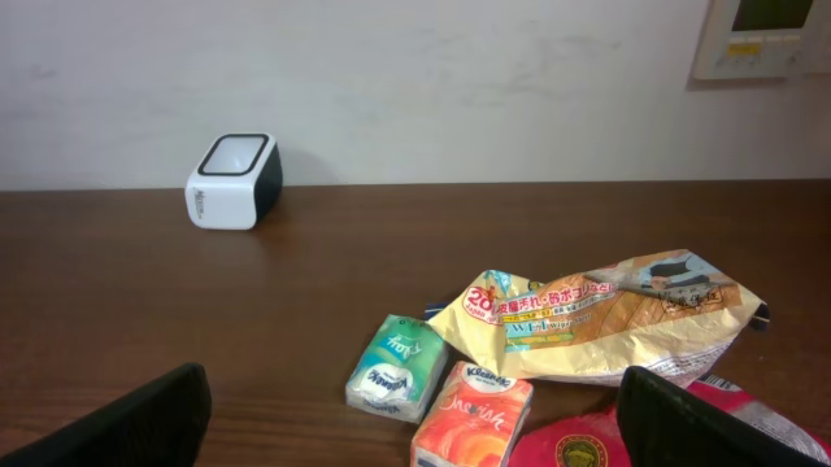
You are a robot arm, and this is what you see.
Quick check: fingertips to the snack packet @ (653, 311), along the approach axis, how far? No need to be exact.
Approximately 11 cm

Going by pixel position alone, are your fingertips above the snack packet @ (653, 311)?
No

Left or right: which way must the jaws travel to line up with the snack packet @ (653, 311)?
Right

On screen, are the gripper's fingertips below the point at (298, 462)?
No

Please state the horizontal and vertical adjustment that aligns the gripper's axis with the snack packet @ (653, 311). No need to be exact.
13 cm right, then 6 cm down

